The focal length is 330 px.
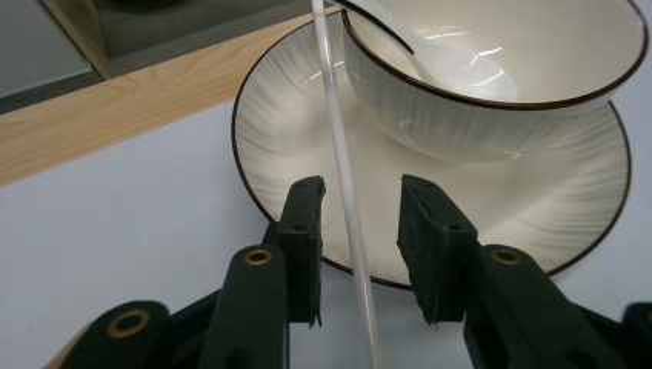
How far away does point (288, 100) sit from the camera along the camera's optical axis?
7.33 inches

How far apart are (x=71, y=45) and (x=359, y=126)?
1.27m

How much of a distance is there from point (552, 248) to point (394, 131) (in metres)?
0.08

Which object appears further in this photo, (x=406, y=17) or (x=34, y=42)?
(x=34, y=42)

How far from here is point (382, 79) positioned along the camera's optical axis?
116 millimetres

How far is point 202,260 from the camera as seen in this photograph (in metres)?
0.16

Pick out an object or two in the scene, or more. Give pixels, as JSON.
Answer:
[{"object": "thin white stick", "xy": [346, 191]}]

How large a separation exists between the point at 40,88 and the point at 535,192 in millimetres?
1454

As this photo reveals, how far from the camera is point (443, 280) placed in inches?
2.97

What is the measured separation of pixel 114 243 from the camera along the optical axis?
6.43 inches

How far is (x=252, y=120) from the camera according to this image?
165 millimetres

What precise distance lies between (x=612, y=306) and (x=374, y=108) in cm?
12.8

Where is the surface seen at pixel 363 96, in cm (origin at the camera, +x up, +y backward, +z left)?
(3.6, -13.7, -1.5)

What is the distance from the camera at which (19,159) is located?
0.22 m

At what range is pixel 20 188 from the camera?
184 millimetres

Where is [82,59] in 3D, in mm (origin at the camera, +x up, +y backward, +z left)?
(415, -1093, 806)

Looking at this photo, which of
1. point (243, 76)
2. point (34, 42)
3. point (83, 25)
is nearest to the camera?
point (243, 76)

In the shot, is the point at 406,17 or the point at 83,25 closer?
the point at 406,17
